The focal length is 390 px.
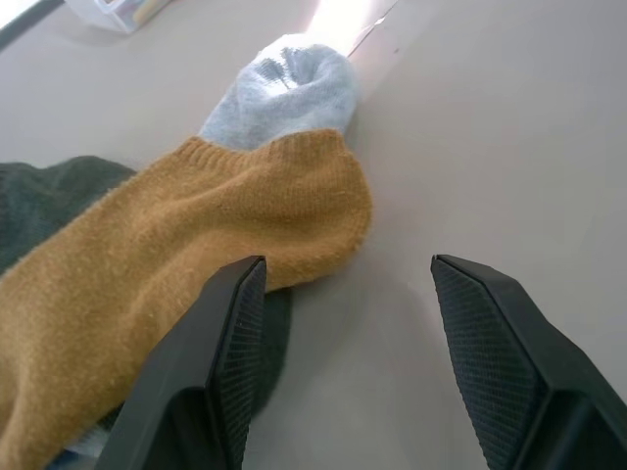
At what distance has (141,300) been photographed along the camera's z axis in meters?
0.110

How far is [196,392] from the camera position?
5.7 centimetres

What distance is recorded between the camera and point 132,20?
33.0 cm

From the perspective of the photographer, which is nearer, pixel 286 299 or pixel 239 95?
pixel 286 299

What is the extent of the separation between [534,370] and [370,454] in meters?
0.056

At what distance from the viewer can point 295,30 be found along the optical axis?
24.6 cm

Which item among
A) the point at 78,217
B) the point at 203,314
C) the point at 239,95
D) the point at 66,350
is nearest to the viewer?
the point at 203,314

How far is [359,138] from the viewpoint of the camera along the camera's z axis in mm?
166

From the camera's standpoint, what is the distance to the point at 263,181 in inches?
4.88

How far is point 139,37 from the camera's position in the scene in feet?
1.090

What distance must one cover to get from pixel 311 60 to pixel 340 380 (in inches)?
5.65

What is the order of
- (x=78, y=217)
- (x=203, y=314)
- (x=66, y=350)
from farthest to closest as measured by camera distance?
(x=78, y=217), (x=66, y=350), (x=203, y=314)

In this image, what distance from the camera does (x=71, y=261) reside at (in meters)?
0.125

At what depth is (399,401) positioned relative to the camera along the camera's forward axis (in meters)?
0.103

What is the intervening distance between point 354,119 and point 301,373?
11.3 centimetres

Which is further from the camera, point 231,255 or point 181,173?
point 181,173

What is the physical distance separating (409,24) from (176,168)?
0.149 m

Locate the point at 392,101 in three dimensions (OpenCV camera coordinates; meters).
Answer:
(0.036, -0.061, 0.176)

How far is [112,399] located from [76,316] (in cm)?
2.8

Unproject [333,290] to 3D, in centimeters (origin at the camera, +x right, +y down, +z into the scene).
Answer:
(0.6, 1.8, 12.5)

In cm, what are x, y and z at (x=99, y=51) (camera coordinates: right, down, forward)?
(-19.5, -16.8, 34.8)
